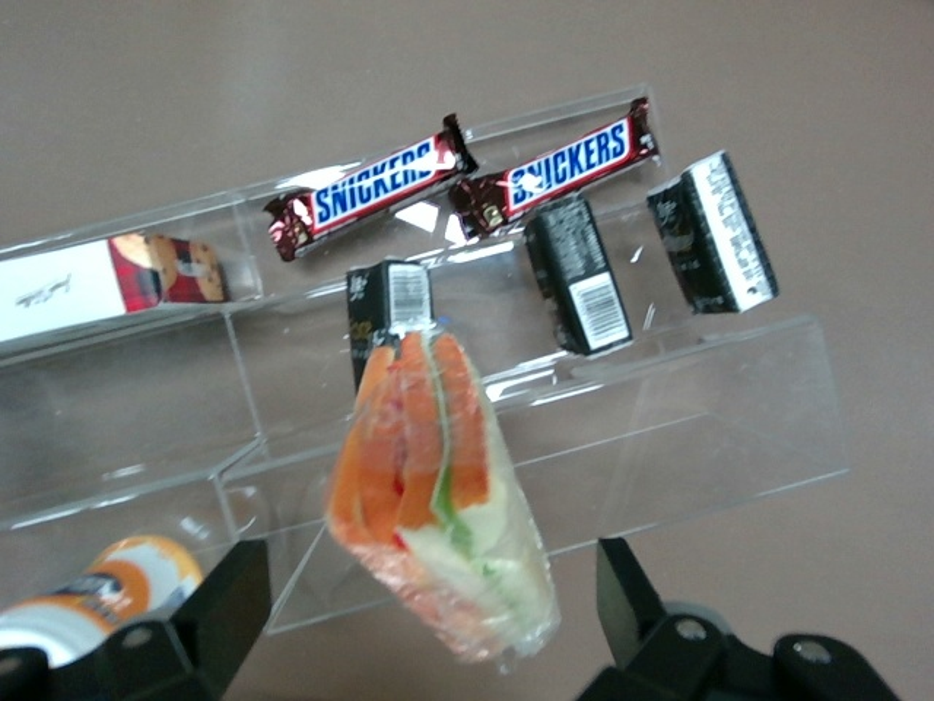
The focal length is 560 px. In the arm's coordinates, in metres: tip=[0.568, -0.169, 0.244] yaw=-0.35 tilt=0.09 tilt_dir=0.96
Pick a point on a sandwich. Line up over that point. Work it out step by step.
Sandwich: pixel (431, 491)
Spot straight below the gripper: (438, 542)
Error right in the image ~ -0.003 m
Error up in the image ~ 0.014 m
Image right, in the arm's axes = (cos(yaw), sin(yaw)) = (cos(-0.35), sin(-0.35)) = (0.939, -0.343)
Image up, in the arm's axes = (-sin(yaw), cos(yaw)) = (0.343, 0.939)
Move = error right * image right + error up * image up = -0.003 * (0.939, -0.343) + 0.014 * (0.343, 0.939) = (0.002, 0.014) m
Goal = tip + move = (0.568, -0.169) + (0.002, 0.014) = (0.570, -0.155) m
Length of the move = sqrt(0.002**2 + 0.014**2) = 0.014 m
Lined up before moving (within 0.02 m)? 0.014 < 0.02, so yes
